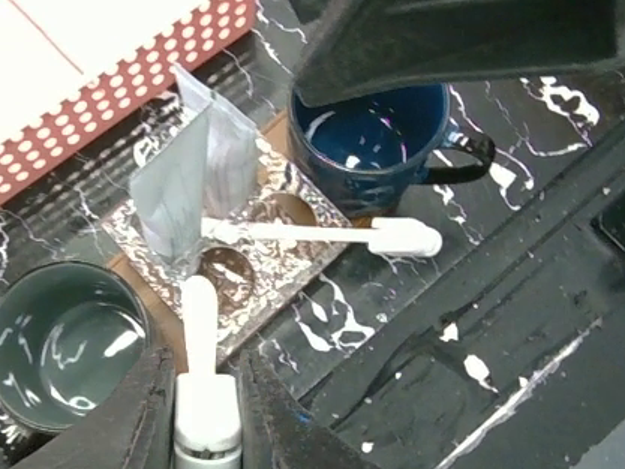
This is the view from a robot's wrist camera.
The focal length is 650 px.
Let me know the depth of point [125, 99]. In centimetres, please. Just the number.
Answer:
45.3
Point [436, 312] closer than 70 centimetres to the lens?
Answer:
Yes.
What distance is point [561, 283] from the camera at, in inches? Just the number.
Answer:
18.5
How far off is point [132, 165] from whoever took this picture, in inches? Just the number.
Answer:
18.4
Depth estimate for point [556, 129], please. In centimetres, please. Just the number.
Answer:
50.3
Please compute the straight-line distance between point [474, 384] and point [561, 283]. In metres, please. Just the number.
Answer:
0.094
